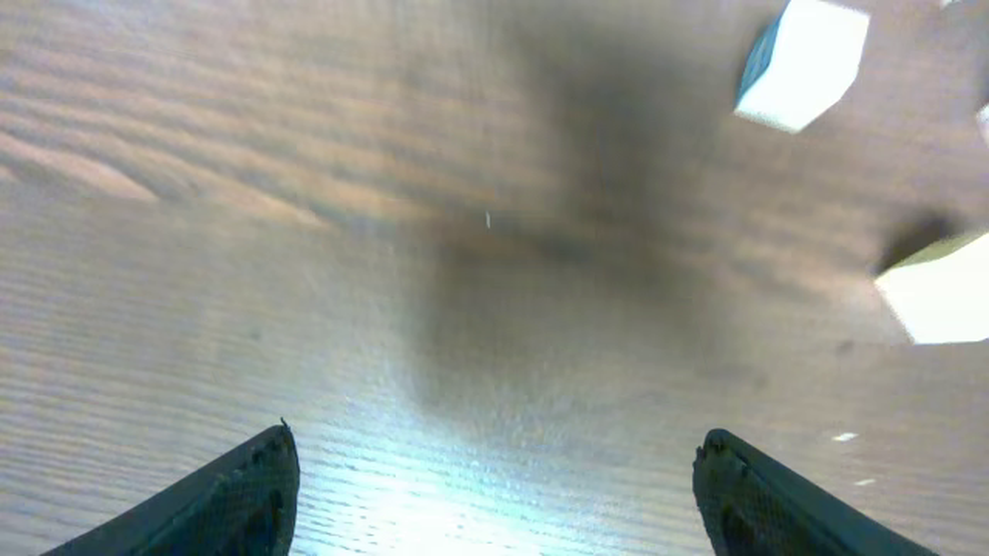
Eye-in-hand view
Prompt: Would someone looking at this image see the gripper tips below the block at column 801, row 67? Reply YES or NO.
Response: YES

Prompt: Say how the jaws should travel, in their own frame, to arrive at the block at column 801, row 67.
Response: right by 11.6cm, up by 6.2cm, forward by 13.6cm

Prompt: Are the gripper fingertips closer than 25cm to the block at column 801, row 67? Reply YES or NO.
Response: YES

